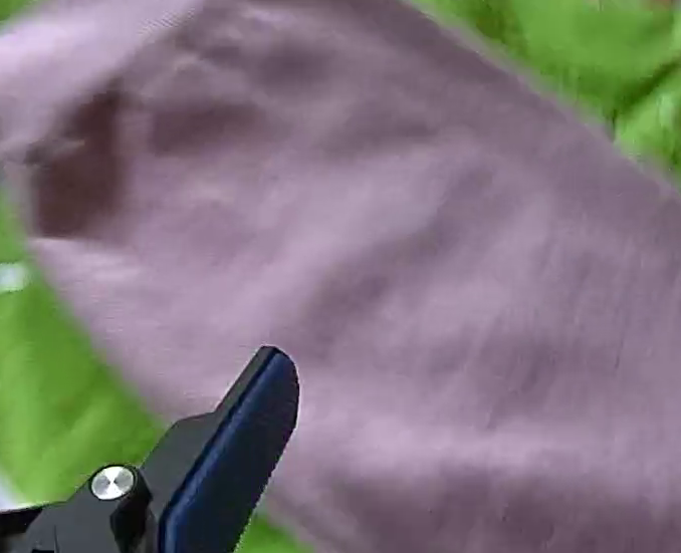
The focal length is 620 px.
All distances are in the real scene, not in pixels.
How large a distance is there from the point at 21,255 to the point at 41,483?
0.06 meters

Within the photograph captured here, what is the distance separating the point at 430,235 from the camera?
0.615 feet

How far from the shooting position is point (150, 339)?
152 millimetres

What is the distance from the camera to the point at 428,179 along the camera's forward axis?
198 millimetres

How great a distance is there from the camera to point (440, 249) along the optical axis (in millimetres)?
186

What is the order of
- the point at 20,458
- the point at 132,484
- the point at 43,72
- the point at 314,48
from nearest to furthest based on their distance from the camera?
1. the point at 132,484
2. the point at 20,458
3. the point at 43,72
4. the point at 314,48

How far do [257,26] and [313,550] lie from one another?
15.9 centimetres

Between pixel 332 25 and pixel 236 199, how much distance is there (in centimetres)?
7.5

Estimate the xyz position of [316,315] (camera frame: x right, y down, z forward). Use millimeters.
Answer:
(-6, 10, 166)

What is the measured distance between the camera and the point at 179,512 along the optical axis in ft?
0.25

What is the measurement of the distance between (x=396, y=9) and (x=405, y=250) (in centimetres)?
9.5

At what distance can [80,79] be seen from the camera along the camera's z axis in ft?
0.57

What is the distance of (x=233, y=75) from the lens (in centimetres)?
19.1

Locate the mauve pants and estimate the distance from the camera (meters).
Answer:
(425, 253), 0.184 meters

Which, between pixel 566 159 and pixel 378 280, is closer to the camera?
pixel 378 280

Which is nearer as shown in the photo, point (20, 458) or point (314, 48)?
point (20, 458)

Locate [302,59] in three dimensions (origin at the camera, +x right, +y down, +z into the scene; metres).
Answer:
(-0.015, -0.071, 0.200)

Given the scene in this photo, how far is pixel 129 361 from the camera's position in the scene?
14.9 centimetres
